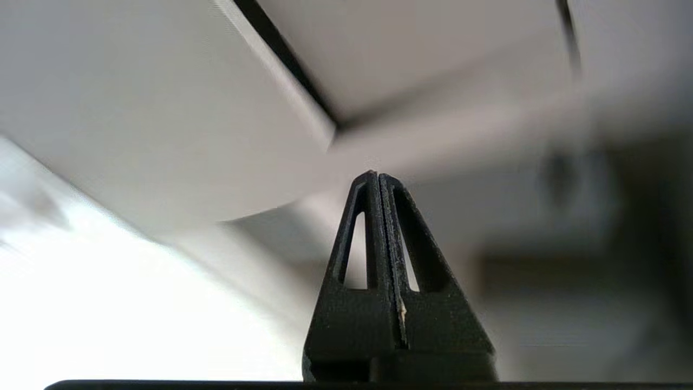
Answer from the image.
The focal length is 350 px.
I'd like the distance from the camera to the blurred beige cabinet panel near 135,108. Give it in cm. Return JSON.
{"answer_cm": 35.7}
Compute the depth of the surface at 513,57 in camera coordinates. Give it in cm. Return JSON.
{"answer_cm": 21.5}
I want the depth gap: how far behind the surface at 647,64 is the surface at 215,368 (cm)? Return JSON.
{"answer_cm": 54.7}
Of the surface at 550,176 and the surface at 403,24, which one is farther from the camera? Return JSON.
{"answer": "surface at 550,176"}
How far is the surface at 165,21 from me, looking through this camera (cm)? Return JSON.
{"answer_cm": 26.7}
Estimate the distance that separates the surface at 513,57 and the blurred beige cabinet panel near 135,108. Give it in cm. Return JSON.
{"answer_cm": 34.8}
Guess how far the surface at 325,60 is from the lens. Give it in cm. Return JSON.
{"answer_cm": 26.4}
